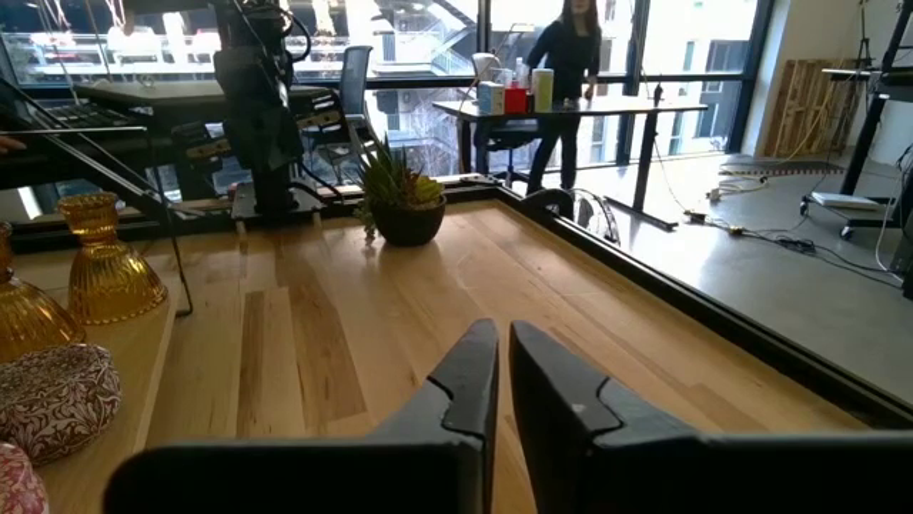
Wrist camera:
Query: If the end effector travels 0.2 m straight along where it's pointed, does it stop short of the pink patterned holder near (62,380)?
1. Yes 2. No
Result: 2. No
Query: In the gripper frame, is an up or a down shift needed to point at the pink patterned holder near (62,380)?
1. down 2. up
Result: 1. down
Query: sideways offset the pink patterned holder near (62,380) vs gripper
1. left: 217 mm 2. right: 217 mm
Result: 1. left: 217 mm
